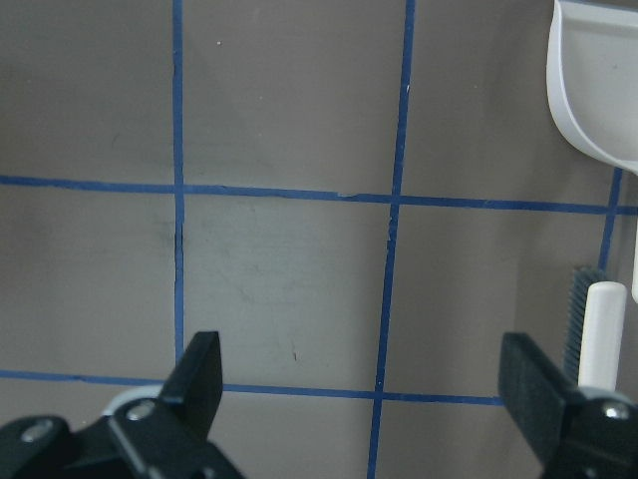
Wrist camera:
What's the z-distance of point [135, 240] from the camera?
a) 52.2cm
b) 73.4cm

a

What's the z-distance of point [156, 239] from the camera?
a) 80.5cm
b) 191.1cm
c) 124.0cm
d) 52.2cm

d

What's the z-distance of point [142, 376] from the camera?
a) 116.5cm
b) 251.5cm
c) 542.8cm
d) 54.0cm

d

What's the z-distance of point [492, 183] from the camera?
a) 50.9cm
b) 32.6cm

a

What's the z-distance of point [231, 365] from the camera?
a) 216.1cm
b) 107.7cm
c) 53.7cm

c

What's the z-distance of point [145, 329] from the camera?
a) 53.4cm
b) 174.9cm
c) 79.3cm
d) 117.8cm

a

